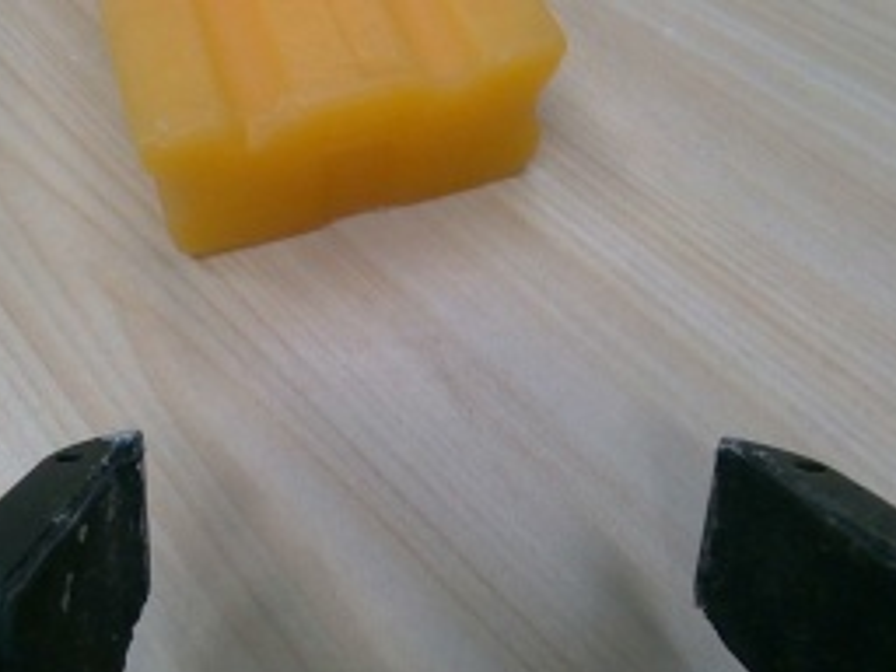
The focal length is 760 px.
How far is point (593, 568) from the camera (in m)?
0.116
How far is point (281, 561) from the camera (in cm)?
11.9
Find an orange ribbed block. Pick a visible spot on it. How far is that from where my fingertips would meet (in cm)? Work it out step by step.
Where the fingertips would meet: pixel (409, 463), depth ≈ 11.2 cm
Orange ribbed block: pixel (320, 110), depth ≈ 12.1 cm
Ahead = object depth − fingertip depth = 12.1 − 11.2 = 0.9 cm
Right of the fingertips ≈ -1.3 cm
Down from the fingertips ≈ -5.6 cm
Total distance = √(ahead² + right² + down²) = √(0.9² + (-1.3)² + (-5.6)²) = 5.8 cm
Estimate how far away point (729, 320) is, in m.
0.132
